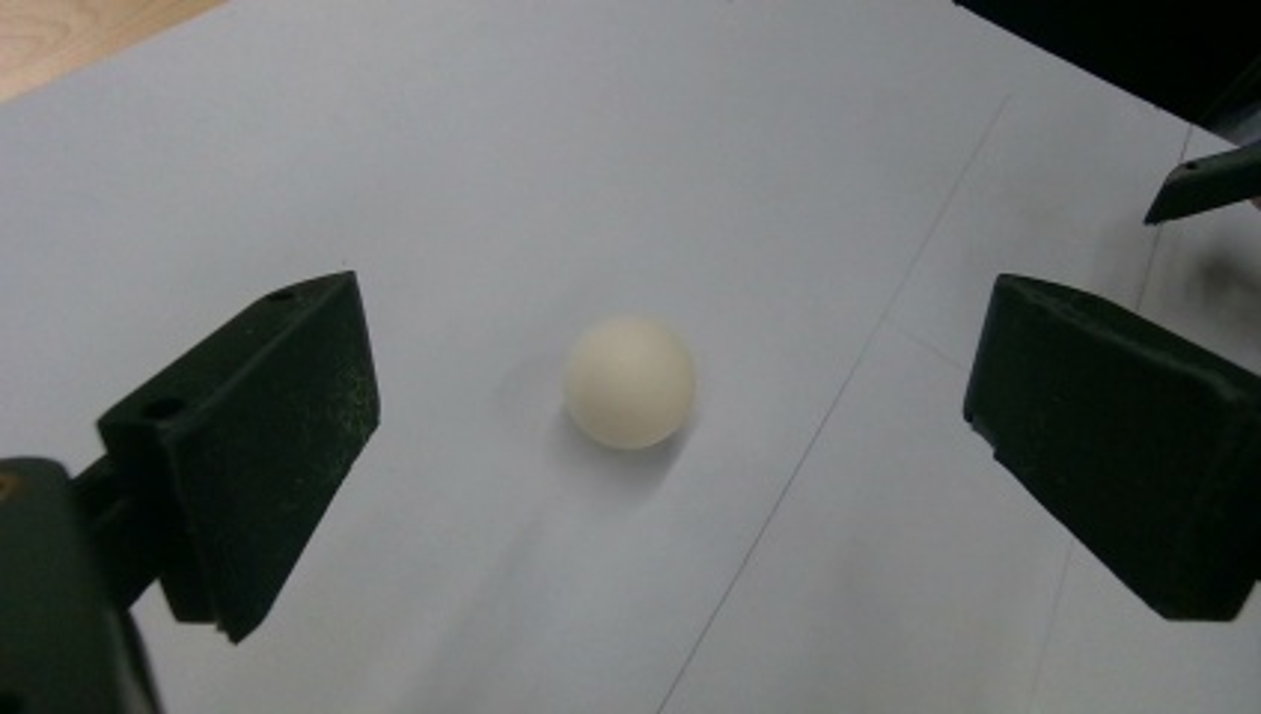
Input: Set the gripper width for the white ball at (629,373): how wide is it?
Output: Close to 3.7 centimeters.
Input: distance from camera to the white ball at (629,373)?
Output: Somewhere near 17.8 centimeters.
